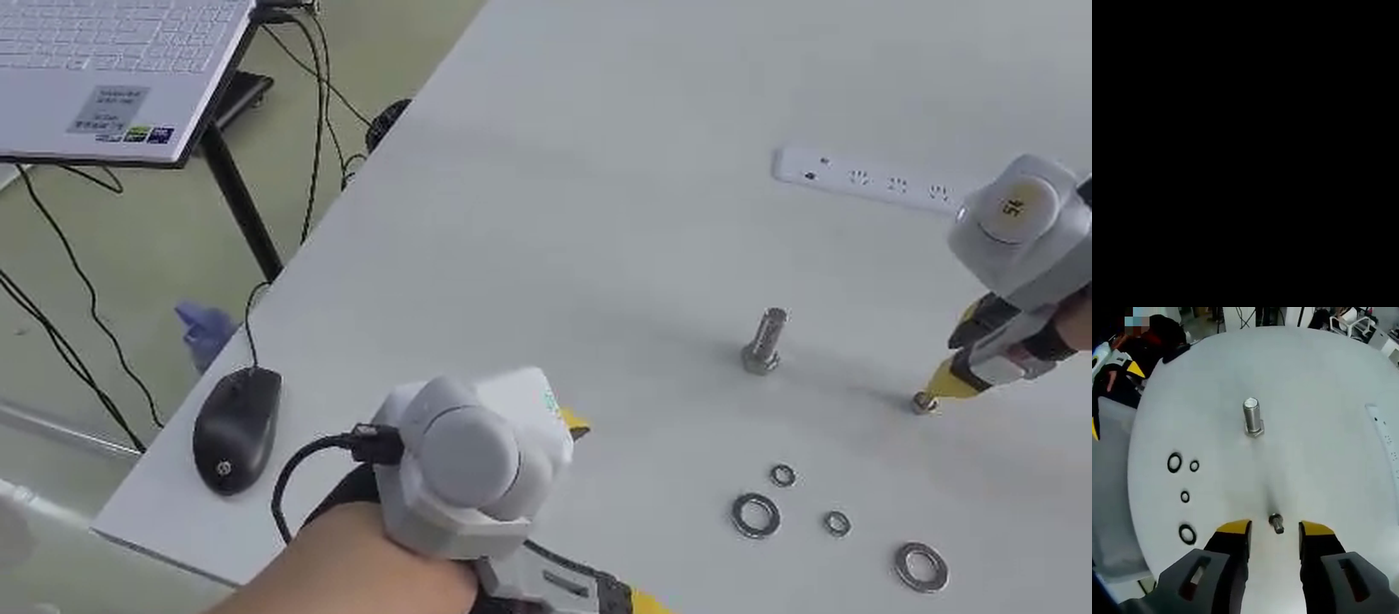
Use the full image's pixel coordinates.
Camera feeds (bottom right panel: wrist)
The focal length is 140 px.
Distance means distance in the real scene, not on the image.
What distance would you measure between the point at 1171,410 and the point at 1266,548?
0.999ft

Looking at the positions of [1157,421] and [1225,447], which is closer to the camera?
[1225,447]

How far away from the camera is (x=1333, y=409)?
7.90 inches

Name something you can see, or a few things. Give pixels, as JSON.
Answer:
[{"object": "small bolt", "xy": [1277, 522]}]

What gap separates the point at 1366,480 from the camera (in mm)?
161

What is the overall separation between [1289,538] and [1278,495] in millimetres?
65

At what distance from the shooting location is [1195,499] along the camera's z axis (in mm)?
191

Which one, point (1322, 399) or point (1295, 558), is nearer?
point (1295, 558)

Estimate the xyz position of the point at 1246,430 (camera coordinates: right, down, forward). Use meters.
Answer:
(0.000, -0.046, 0.208)

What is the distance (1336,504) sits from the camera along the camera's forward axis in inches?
6.34

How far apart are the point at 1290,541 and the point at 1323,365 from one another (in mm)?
390

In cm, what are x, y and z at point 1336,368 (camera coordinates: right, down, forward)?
(21.7, -24.3, 23.1)

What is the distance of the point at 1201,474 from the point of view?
0.656ft

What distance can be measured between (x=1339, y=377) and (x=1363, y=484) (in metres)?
0.25

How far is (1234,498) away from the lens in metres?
0.18

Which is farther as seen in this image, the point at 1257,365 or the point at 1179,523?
the point at 1257,365

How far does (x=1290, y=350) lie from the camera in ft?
0.85

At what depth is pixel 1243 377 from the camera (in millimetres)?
242
